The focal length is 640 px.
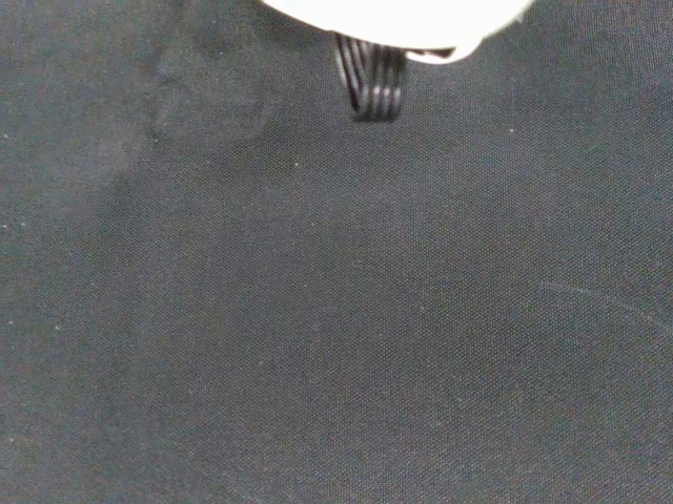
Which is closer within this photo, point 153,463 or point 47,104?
point 153,463

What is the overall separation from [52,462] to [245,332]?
0.206ft

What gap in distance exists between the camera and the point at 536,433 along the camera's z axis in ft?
0.555

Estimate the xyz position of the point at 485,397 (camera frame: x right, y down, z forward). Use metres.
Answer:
(0.039, 0.039, 0.173)

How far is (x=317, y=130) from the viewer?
198 mm

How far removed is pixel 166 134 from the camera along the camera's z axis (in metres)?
0.201

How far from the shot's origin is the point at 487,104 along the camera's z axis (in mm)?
195

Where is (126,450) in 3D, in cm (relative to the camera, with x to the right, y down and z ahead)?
(-5.8, 5.4, 17.7)

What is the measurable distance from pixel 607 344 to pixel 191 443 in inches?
4.53

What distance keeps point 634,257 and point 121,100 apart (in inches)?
6.35

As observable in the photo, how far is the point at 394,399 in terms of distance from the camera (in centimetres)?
17.4

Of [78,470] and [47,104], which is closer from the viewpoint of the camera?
[78,470]

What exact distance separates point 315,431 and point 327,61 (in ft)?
0.369

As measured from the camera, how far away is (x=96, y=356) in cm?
18.4

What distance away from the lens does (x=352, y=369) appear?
0.177m

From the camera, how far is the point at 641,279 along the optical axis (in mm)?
177

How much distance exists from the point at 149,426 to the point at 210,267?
0.047m

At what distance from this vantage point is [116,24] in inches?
8.40

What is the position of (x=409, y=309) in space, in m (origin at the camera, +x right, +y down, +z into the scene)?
(0.020, 0.016, 0.181)

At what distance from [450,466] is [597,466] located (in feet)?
0.122
